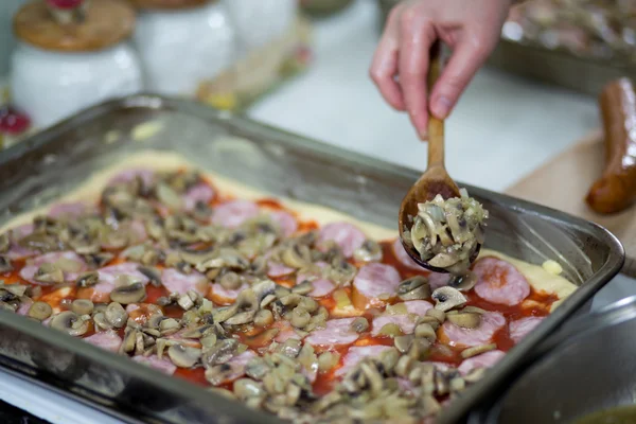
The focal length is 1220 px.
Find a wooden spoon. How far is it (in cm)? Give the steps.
Pixel: (433, 171)
Opposite edges: (422, 264), (439, 43)
Apparent span = √((439 - 422)² + (264 - 43)²) = 222 px
Physical span ≈ 16.6 cm
Distance = focal length × physical span / apparent span = 1220 × 16.6 / 222 = 91.2 cm
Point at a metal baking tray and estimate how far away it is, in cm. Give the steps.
Pixel: (558, 67)
Opposite edges: (491, 54), (635, 76)
Apparent span = √((635 - 491)² + (76 - 54)²) = 146 px
Physical span ≈ 14.6 cm
Distance = focal length × physical span / apparent span = 1220 × 14.6 / 146 = 122.0 cm
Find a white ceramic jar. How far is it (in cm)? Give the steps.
Pixel: (70, 80)
Opposite edges: (11, 88), (140, 70)
Apparent span = √((140 - 11)² + (88 - 70)²) = 130 px
Physical span ≈ 11.5 cm
Distance = focal length × physical span / apparent span = 1220 × 11.5 / 130 = 107.9 cm
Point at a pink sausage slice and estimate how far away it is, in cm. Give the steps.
Pixel: (475, 333)
Opposite edges: (447, 337), (505, 322)
Apparent span = √((505 - 447)² + (337 - 322)²) = 60 px
Physical span ≈ 4.2 cm
Distance = focal length × physical span / apparent span = 1220 × 4.2 / 60 = 85.4 cm
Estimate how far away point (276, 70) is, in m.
1.27
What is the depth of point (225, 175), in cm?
107.5
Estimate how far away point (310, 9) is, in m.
1.40
